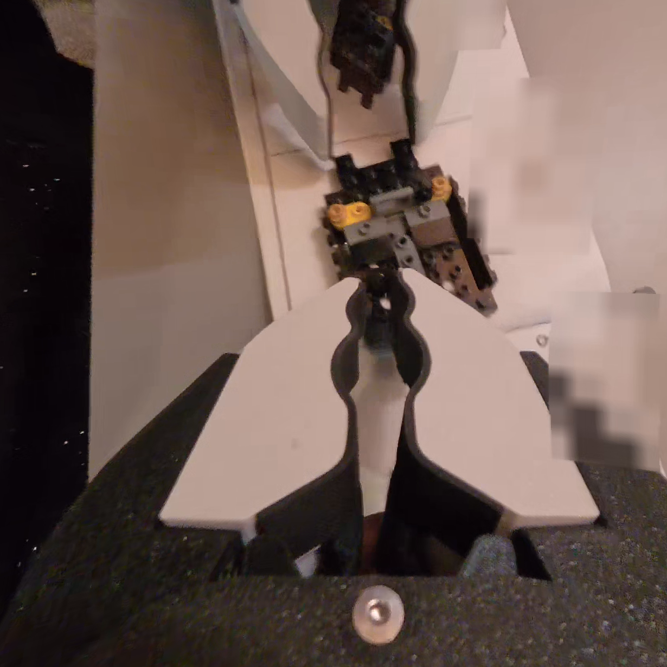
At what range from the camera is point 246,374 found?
93 mm

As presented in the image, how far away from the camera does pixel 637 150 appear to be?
16.8cm

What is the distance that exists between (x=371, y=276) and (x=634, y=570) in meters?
0.117

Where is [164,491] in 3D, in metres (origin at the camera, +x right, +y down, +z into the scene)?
(-0.025, 0.024, 0.072)

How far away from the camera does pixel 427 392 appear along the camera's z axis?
0.275ft

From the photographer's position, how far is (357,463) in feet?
0.248

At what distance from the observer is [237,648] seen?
0.050m

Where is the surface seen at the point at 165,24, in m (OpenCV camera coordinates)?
(-0.074, -0.141, 0.203)

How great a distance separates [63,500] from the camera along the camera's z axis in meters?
0.208

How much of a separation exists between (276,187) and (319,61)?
53 mm

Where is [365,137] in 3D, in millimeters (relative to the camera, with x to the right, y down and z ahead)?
(15, -84, 182)

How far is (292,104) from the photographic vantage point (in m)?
0.156

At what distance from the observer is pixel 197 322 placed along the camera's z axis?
179 millimetres

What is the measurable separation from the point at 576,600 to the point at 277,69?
0.162m

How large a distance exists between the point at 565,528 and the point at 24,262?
209 mm

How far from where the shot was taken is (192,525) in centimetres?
6.7
